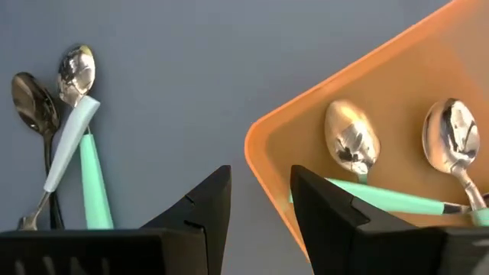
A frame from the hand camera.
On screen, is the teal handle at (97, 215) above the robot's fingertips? No.
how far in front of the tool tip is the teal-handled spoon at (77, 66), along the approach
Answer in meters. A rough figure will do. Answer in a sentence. Only counting the approach direction, the teal-handled spoon at (77, 66) is forward of the fingertip plane by 0.13 meters.
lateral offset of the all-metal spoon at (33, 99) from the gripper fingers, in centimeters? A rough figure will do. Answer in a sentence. The left/right gap between the gripper fingers and the all-metal spoon at (33, 99) measures 19 centimeters to the left.
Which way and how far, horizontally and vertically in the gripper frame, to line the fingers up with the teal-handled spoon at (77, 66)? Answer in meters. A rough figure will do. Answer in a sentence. Aligning the claw with the teal-handled spoon at (77, 66) in the gripper's frame takes 0.16 meters to the left and 0.04 meters up.
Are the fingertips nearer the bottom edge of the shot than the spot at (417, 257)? No.
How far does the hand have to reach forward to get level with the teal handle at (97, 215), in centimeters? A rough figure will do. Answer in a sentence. The along-axis distance from the fingertips to the teal handle at (97, 215) works out to 8 centimeters.
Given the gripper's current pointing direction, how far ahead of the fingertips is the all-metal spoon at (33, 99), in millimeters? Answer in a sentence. The remaining forward travel before the fingers are even with the all-metal spoon at (33, 99) is 113 millimeters.
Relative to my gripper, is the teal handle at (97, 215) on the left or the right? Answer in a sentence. To reach the teal handle at (97, 215), the hand has to go left.
